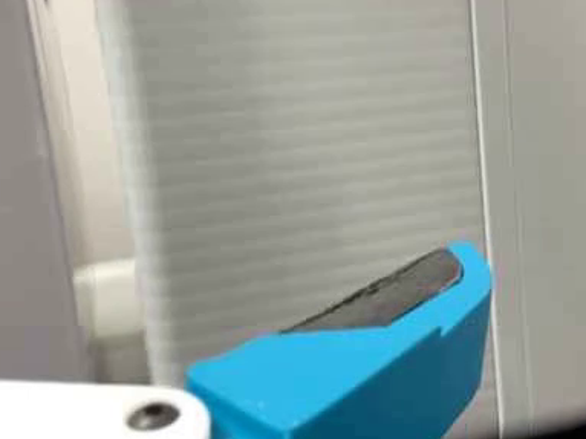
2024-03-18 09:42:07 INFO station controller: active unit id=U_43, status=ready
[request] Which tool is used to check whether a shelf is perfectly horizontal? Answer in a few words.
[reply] a spirit level
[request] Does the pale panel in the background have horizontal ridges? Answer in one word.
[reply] Yes
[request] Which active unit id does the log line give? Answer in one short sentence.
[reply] The active unit id is U_43.
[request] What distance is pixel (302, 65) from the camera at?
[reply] approximately 21.9cm
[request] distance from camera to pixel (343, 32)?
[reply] approximately 21.8cm
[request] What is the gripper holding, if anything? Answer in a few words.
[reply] nothing
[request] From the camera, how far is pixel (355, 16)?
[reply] approximately 21.8cm
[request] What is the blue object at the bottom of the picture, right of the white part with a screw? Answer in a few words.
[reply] a gripper finger
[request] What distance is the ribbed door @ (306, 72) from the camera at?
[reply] approximately 22.0cm
